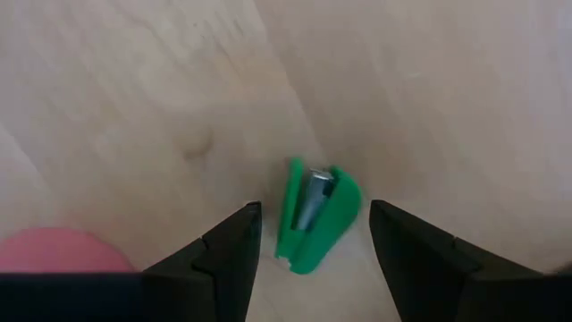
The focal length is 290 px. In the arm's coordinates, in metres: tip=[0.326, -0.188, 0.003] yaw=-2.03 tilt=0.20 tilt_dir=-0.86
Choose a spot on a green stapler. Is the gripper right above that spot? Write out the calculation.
Green stapler: pixel (313, 215)
Going straight down, the gripper lands at: (315, 212)
Gap right in the image ≈ -0.003 m
Gap up in the image ≈ 0.002 m
Image right, in the arm's axes = (cos(yaw), sin(yaw)) = (cos(-2.03), sin(-2.03)) = (-0.443, -0.896)
Image up, in the arm's axes = (-sin(yaw), cos(yaw)) = (0.896, -0.443)
Move = gap right × image right + gap up × image up = -0.003 × (-0.443, -0.896) + 0.002 × (0.896, -0.443) = (0.003, 0.002) m
New position = tip + move = (0.326, -0.188) + (0.003, 0.002) = (0.329, -0.186) m
Distance to move = √(0.003² + 0.002²) = 0.004 m
Lined up (within 0.02 m)? 0.004 < 0.02, so yes
